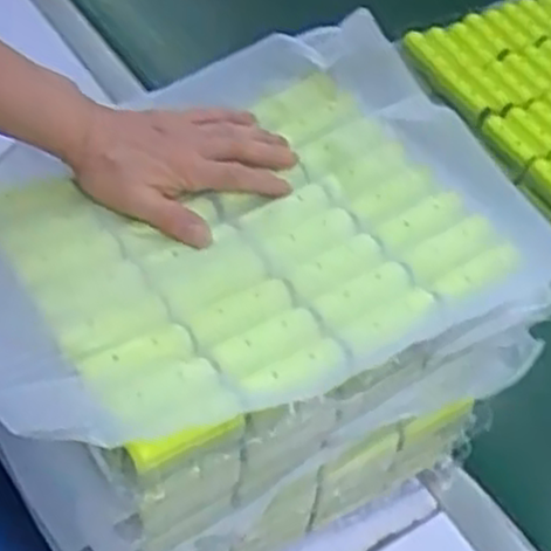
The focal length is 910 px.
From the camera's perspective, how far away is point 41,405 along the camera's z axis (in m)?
0.525

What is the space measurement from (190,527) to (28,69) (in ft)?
1.064

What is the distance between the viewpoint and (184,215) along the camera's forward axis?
65.3cm

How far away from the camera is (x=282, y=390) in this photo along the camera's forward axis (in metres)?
0.569

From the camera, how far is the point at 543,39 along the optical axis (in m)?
1.196

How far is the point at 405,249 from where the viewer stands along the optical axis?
661mm

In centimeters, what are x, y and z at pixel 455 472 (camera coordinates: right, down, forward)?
(17.0, 18.5, 85.3)

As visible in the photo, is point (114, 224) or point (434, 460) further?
point (434, 460)

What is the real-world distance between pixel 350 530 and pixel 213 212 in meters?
0.322

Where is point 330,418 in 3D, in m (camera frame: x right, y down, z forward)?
(0.038, 0.099, 0.633)

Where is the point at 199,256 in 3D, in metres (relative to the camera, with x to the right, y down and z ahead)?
(-0.054, -0.013, 0.646)

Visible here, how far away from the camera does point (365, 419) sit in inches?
26.20

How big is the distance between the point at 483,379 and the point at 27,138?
38.7 centimetres

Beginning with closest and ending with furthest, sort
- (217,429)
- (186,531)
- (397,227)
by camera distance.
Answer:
(217,429) < (186,531) < (397,227)

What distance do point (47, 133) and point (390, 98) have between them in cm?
28.5

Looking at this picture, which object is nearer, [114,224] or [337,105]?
[114,224]

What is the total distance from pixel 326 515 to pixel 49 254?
32.6 cm

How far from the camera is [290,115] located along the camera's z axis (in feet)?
2.477

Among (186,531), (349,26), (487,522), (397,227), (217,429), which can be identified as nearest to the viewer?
(217,429)

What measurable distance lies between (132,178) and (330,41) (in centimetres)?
21.6

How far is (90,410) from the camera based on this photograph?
0.522 meters

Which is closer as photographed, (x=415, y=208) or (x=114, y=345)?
(x=114, y=345)

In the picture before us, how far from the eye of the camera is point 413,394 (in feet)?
2.240
